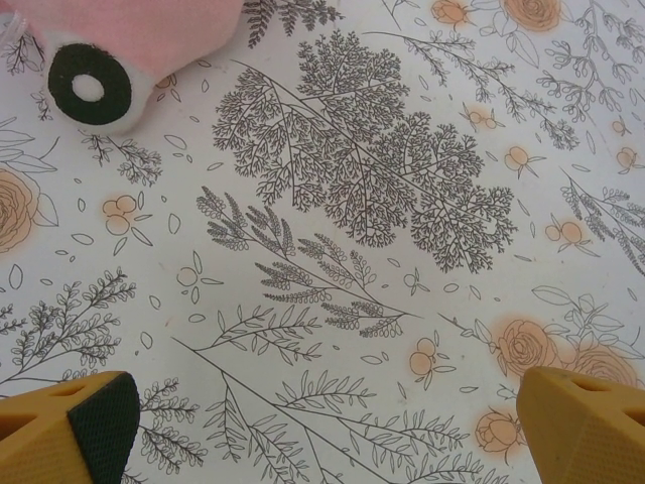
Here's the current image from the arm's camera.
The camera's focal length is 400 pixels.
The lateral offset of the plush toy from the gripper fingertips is 3.1 inches to the left.
